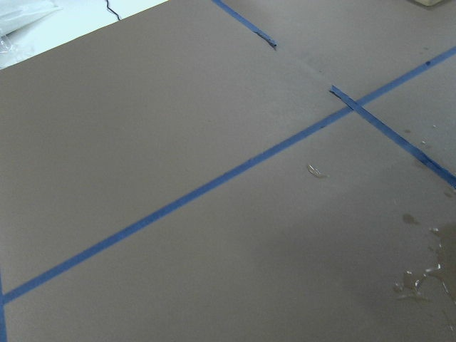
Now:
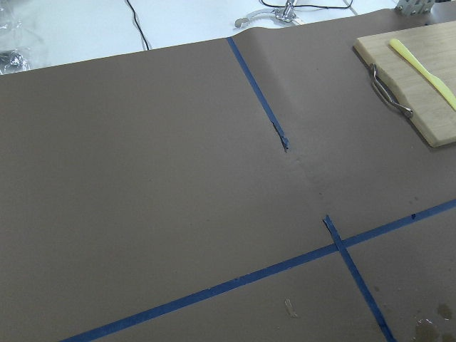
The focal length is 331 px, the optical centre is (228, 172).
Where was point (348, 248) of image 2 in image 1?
[363, 106]
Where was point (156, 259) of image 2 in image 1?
[163, 164]
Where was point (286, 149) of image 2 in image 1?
[275, 47]
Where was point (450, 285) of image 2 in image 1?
out of view
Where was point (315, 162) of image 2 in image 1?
[308, 49]
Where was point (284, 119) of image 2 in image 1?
[267, 26]
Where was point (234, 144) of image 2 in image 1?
[222, 58]
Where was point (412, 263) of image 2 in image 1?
[440, 101]
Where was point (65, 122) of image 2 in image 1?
[57, 86]
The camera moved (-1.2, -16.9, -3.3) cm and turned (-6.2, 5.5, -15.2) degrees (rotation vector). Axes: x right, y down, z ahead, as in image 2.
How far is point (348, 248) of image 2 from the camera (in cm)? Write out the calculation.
Same point in image 1: (363, 106)
Lens distortion: small
With the camera's turn undone = (363, 106) rotated by (6.2, -5.5, 15.2) degrees = (347, 105)
Disparity in y = 105 - 248 = -143 px
Pixels from centre = 105 - 172 = -67 px
Depth = (focal length * move down - pixels from centre * move ahead) / disparity = (331 * (-16.9) - (-67) * (-3.3)) / (-143) = (-5593.9 - 221.1) / (-143) = -5815 / (-143) = 40.7 cm
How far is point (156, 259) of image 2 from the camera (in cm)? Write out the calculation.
Same point in image 1: (163, 164)
Lens distortion: small
With the camera's turn undone = (163, 164) rotated by (6.2, -5.5, 15.2) degrees = (138, 106)
Disparity in y = 106 - 259 = -153 px
Pixels from centre = 106 - 172 = -66 px
Depth = (focal length * move down - pixels from centre * move ahead) / disparity = (331 * (-16.9) - (-66) * (-3.3)) / (-153) = (-5593.9 - 217.8) / (-153) = -5811.7 / (-153) = 38.0 cm
